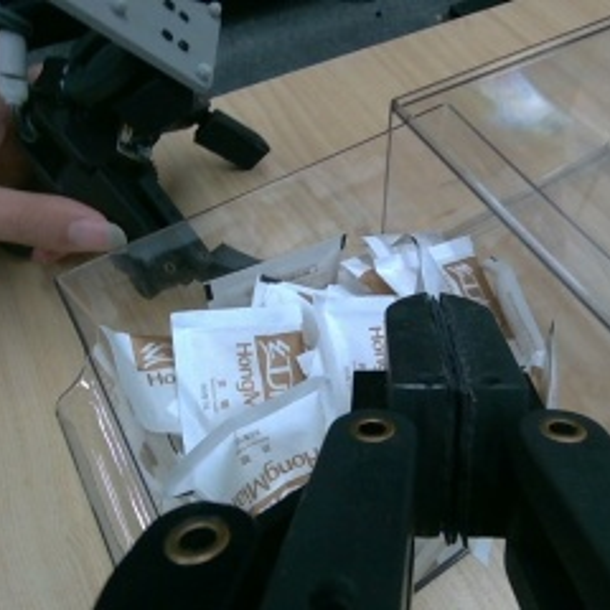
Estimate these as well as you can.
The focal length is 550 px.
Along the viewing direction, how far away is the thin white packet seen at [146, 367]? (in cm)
21.0 cm.
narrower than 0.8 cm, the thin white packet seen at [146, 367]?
Nope.
